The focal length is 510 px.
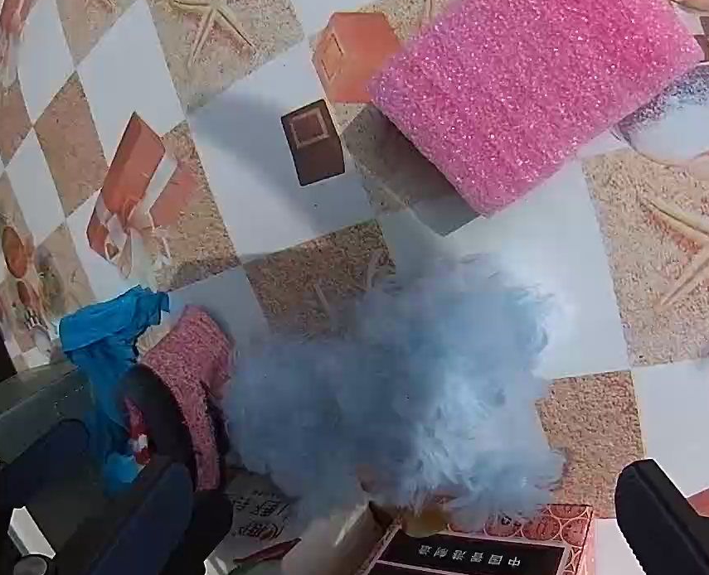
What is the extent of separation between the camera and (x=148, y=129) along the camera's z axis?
0.20m

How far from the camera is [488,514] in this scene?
0.430ft

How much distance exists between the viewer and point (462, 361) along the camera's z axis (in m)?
0.12

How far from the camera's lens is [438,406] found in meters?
0.12

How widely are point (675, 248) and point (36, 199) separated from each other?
0.34 m

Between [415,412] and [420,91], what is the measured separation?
81 mm

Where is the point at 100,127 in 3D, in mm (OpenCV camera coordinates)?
(-126, -80, 223)

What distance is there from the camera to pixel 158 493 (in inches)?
3.76

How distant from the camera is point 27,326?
14.49 inches

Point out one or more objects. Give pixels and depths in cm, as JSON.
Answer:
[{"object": "pink sponge", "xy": [529, 68], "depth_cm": 10.1}]

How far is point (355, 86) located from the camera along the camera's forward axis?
15.0cm

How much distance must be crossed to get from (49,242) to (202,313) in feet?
0.53

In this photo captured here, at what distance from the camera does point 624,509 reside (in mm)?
94

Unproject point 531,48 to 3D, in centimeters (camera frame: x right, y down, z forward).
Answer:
(3.8, -5.3, 9.9)

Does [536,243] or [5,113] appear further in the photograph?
[5,113]

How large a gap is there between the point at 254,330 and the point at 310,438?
0.208 feet

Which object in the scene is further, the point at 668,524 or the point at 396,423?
the point at 396,423

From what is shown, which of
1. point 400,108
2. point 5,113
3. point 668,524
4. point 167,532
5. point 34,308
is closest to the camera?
point 668,524
